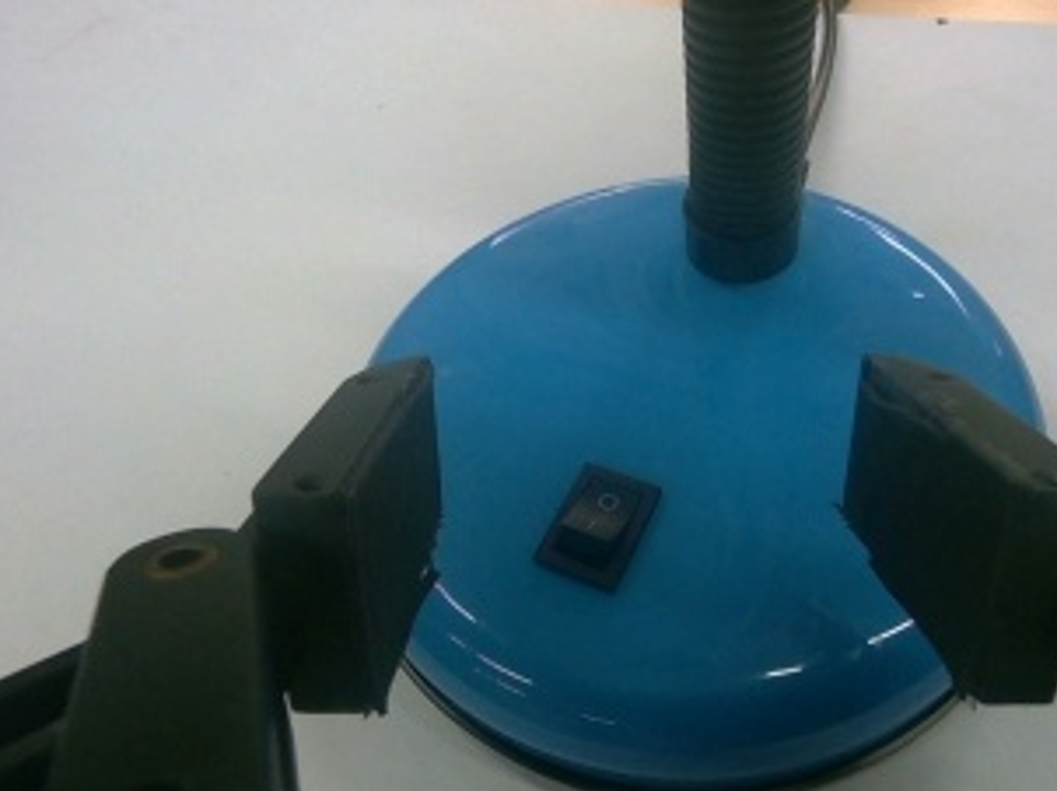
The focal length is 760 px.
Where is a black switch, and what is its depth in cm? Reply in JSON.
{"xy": [589, 544], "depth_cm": 12.8}
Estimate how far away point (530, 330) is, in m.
0.161
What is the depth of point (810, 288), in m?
0.160
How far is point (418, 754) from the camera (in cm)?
13.8
